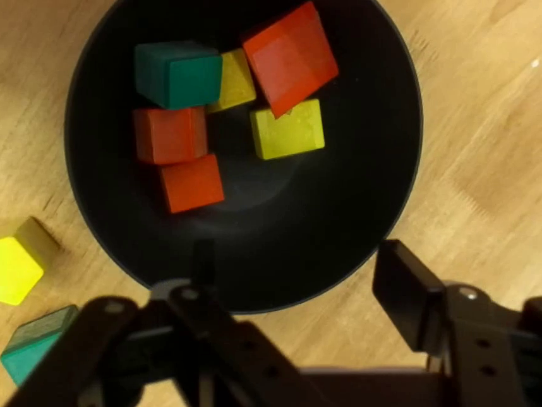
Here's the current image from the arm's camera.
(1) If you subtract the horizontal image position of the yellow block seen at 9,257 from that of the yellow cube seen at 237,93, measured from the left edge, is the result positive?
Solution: Yes
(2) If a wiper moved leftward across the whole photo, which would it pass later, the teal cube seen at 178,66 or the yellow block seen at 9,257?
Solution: The yellow block
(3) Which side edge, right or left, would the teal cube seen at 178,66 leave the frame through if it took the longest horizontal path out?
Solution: Right
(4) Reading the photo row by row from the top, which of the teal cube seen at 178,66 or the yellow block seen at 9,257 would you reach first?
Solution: The teal cube
